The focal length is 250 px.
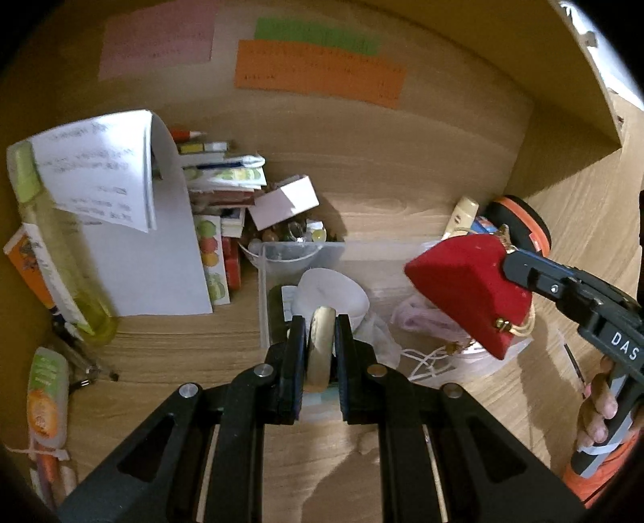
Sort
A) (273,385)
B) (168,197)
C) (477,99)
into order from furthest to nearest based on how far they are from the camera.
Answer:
(477,99)
(168,197)
(273,385)

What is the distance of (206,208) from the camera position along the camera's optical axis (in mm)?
199

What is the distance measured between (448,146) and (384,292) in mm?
254

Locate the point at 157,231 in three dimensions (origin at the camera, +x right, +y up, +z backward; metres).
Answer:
(-0.136, 0.024, -0.171)

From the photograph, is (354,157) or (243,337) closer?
(243,337)

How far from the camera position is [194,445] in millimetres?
47

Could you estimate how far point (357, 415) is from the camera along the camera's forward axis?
0.064 meters

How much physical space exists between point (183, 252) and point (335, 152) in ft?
0.720

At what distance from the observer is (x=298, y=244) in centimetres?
24.3

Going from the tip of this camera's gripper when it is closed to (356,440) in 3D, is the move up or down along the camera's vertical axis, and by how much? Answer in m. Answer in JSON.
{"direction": "down", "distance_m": 0.120}

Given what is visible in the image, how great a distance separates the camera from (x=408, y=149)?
31.9 cm

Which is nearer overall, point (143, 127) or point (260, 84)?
point (143, 127)

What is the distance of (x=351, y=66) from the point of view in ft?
0.741

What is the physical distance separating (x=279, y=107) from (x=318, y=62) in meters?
0.071

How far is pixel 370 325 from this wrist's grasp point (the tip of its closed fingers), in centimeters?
9.3

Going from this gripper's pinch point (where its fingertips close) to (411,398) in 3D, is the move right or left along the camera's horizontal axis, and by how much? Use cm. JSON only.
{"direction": "right", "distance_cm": 2.7}

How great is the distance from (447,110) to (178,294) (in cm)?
42.7

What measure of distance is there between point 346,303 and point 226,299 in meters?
0.136

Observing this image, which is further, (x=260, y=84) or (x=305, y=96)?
(x=305, y=96)

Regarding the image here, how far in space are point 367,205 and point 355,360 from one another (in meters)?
0.312

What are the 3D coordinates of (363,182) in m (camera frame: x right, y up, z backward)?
(0.059, 0.111, -0.340)

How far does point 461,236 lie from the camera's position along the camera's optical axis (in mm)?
137

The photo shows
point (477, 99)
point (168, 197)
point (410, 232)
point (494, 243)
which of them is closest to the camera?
point (494, 243)

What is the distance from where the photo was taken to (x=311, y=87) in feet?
0.773

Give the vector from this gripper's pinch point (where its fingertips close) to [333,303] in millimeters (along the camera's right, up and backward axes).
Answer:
(10, -1, -72)

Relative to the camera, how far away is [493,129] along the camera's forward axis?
315mm

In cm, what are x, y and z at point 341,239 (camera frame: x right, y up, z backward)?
(3.1, 3.3, -39.2)
